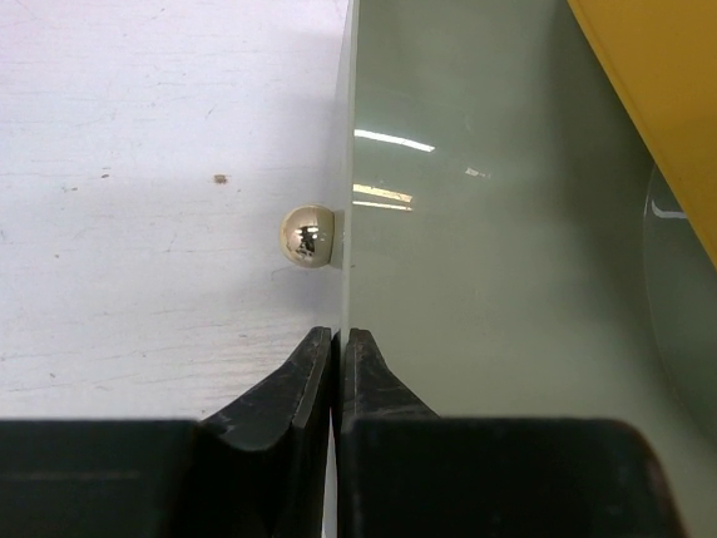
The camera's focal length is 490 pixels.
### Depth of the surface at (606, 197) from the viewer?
243mm

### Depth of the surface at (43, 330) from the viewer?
219mm

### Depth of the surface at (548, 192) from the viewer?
245mm

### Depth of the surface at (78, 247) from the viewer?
232mm

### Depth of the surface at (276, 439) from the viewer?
64mm

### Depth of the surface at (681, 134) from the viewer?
172mm

